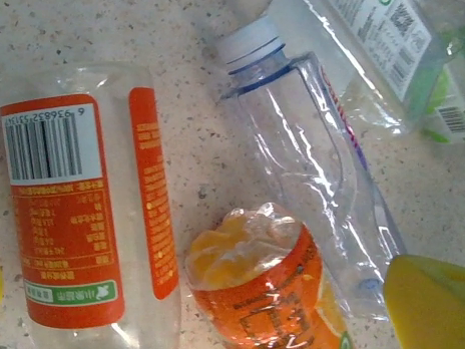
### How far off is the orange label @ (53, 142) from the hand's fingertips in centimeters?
6.3 centimetres

